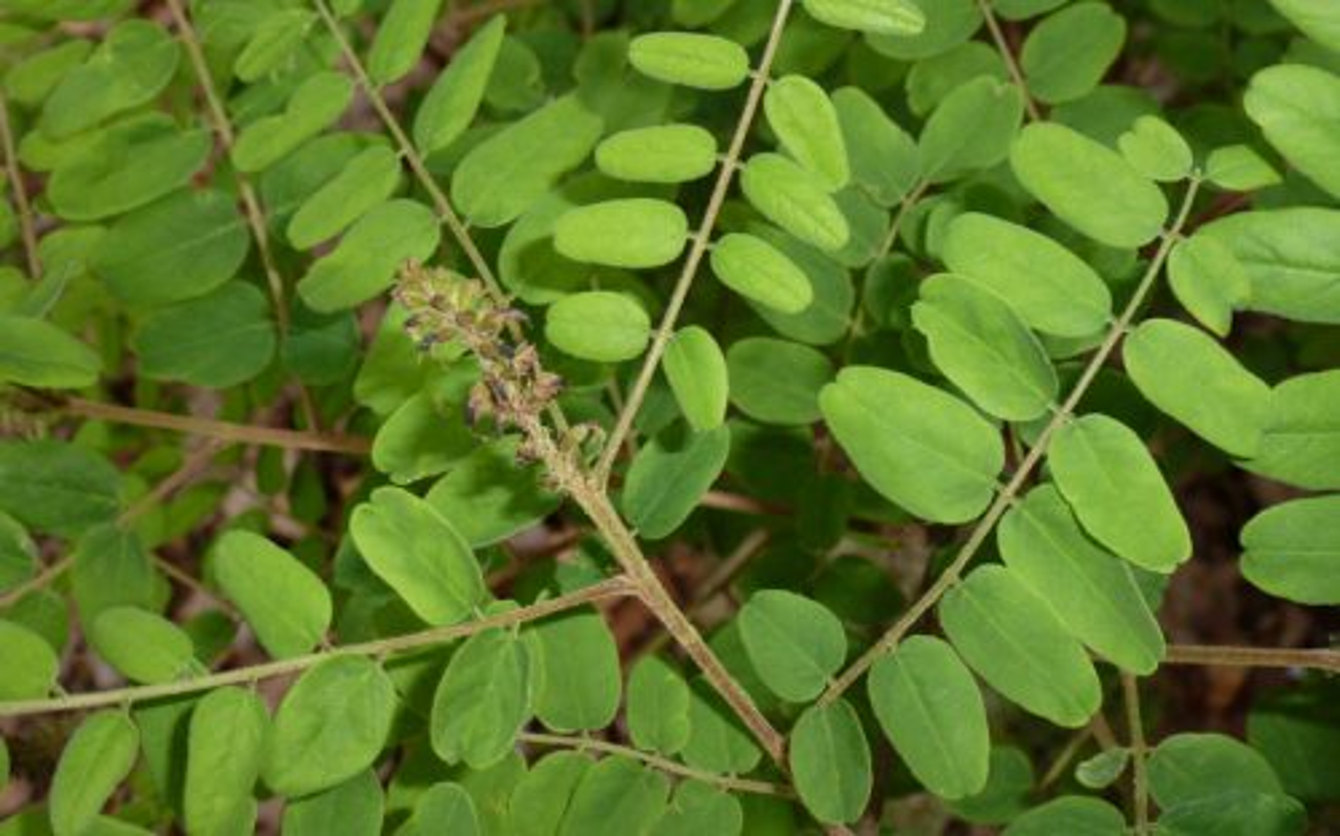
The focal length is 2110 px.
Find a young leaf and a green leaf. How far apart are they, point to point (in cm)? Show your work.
Young leaf: pixel (915, 443), depth ~ 40.4 cm
Green leaf: pixel (1078, 582), depth ~ 40.1 cm
Gap across the image ~ 4.1 cm
Depth gap = 40.4 - 40.1 = 0.3 cm
Total distance = sqrt(gap across the image**2 + depth gap**2) = sqrt(4.1**2 + 0.3**2) = 4.1 cm
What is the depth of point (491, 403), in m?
0.374
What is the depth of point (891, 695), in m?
0.418
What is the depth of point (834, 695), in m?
0.431
